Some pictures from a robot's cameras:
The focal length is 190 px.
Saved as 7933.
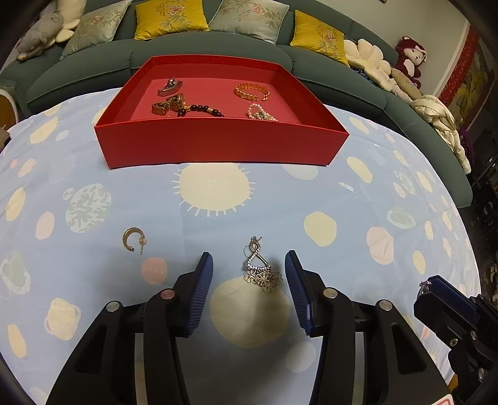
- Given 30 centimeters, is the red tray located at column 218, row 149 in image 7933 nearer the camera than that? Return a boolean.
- True
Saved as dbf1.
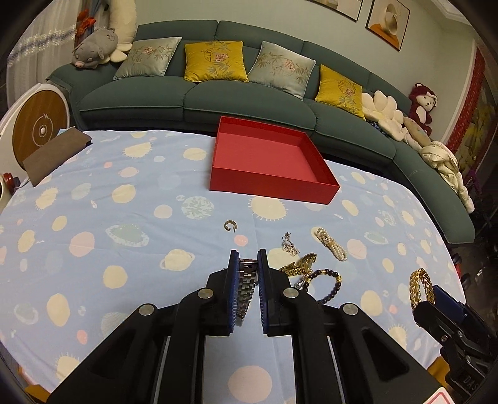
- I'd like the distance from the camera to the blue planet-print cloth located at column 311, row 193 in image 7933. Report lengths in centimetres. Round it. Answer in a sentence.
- The blue planet-print cloth located at column 311, row 193 in image 7933 sits 18 centimeters from the camera.
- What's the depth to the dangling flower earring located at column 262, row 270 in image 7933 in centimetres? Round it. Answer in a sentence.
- The dangling flower earring located at column 262, row 270 in image 7933 is at a depth of 13 centimeters.
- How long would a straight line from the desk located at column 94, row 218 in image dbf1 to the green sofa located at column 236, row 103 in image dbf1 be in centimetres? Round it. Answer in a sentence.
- Taking depth into account, the desk located at column 94, row 218 in image dbf1 and the green sofa located at column 236, row 103 in image dbf1 are 85 centimeters apart.
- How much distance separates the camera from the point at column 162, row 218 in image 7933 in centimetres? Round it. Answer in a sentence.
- Looking through the camera, the point at column 162, row 218 in image 7933 is about 14 centimeters away.
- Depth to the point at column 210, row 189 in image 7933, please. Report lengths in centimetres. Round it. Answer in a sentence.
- From the lens, the point at column 210, row 189 in image 7933 is about 16 centimeters away.
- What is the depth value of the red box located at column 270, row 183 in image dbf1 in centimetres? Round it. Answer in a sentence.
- The red box located at column 270, row 183 in image dbf1 appears at a camera distance of 32 centimeters.
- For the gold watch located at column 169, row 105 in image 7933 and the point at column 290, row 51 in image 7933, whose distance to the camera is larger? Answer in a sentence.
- Out of the gold watch located at column 169, row 105 in image 7933 and the point at column 290, row 51 in image 7933, the one further from the camera is the point at column 290, row 51 in image 7933.
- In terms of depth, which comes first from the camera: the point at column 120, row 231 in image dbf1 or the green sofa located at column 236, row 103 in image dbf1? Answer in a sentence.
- Comparing the point at column 120, row 231 in image dbf1 with the green sofa located at column 236, row 103 in image dbf1, the nearer to the camera is the point at column 120, row 231 in image dbf1.
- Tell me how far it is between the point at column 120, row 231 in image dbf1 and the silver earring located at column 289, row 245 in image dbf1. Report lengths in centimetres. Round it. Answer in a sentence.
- The actual distance between the point at column 120, row 231 in image dbf1 and the silver earring located at column 289, row 245 in image dbf1 is close to 25 centimeters.
